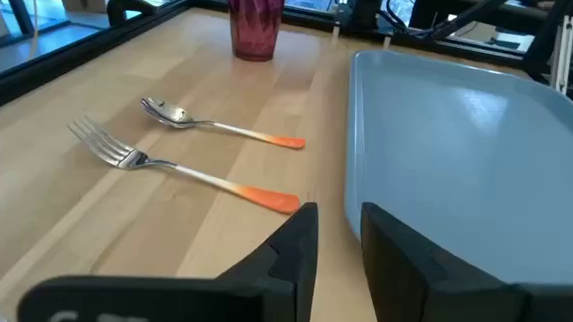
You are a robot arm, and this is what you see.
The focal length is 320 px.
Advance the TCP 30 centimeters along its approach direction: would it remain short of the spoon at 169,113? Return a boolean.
False
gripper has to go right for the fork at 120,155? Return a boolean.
False
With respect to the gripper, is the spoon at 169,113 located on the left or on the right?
Left
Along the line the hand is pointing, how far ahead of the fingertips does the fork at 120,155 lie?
Roughly 16.5 centimeters
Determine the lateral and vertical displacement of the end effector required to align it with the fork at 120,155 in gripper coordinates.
17.4 centimeters to the left / 3.6 centimeters down
